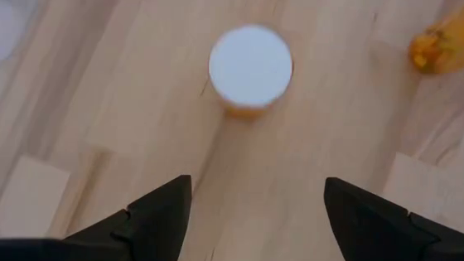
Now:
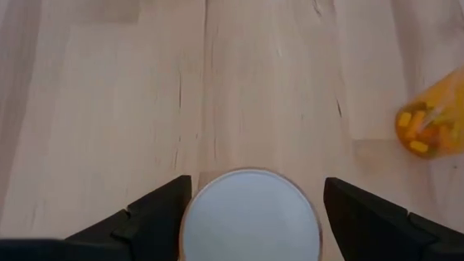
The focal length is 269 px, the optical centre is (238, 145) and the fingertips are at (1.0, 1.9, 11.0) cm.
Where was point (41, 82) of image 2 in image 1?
out of view
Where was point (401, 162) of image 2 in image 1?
[401, 73]
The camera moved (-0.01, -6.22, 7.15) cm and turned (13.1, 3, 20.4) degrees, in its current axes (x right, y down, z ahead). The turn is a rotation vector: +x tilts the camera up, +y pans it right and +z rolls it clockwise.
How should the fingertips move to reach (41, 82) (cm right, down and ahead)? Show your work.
Match in image 1: out of view, so can't triangulate
Depth by eye ≈ 17.9 cm
Right of the camera ≈ -13.3 cm
Down from the camera ≈ -4.3 cm
From the fingertips = (right, down, depth) − fingertips = (-13.3, -4.3, 17.9) − (1.0, 1.9, 11.0) = (-14.3, -6.2, 6.9) cm
Between the fingers? no
